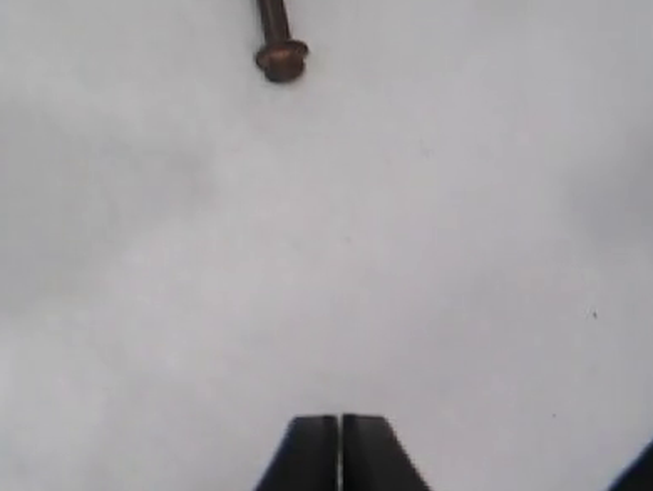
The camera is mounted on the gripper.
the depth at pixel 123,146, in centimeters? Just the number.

29.1

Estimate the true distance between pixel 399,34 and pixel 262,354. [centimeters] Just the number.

14.6

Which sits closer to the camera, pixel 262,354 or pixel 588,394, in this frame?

pixel 262,354

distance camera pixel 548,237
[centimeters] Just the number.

36.5

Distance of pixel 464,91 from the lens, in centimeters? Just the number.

35.7

